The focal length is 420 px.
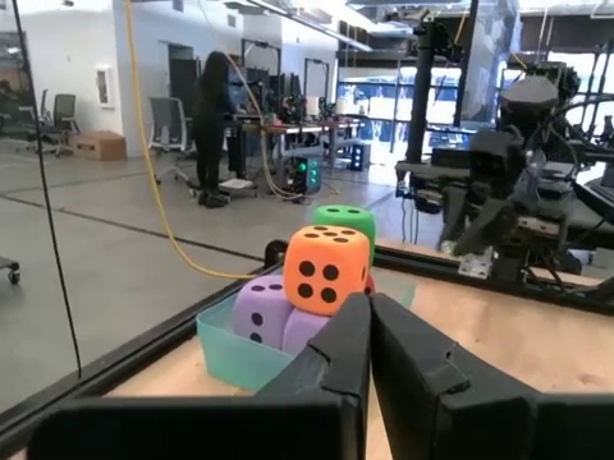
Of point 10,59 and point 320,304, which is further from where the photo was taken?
point 10,59

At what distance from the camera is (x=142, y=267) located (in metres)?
2.792

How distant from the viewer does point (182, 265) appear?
2.848m

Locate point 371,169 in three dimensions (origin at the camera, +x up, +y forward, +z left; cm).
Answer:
(81.1, 551.4, -87.0)

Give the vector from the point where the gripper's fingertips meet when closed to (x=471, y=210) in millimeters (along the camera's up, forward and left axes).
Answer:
(43, 370, -178)

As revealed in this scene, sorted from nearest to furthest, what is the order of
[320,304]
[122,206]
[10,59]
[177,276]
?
[320,304] → [177,276] → [122,206] → [10,59]

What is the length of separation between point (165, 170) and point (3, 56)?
2256 mm

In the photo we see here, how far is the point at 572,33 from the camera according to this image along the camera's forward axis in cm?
459.7

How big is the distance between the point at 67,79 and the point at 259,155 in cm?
320.1

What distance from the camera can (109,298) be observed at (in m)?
2.362

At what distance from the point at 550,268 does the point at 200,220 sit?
3.455 metres

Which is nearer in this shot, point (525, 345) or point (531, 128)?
point (531, 128)

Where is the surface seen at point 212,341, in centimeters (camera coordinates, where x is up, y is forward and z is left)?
(-12.1, 45.1, 10.1)

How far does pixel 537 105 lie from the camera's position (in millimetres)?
437

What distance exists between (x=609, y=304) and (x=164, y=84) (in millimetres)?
5835

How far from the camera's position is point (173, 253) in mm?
3046

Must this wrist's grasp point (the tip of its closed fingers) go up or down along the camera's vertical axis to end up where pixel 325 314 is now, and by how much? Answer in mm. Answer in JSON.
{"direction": "down", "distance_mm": 68}

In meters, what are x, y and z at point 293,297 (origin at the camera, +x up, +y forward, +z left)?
(-0.071, 0.438, 0.013)

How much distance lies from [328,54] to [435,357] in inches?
235.57

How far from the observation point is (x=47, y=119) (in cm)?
615.1

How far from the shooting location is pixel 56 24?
19.171 ft

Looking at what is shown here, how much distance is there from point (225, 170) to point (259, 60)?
1622 mm

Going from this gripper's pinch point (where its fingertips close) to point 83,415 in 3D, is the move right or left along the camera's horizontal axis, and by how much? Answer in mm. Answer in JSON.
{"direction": "left", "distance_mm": 35}

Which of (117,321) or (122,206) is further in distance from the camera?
(122,206)

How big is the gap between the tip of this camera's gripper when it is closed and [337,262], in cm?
30.4

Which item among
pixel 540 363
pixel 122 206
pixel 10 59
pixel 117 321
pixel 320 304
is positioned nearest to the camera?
pixel 320 304

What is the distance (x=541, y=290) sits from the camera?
0.687 meters
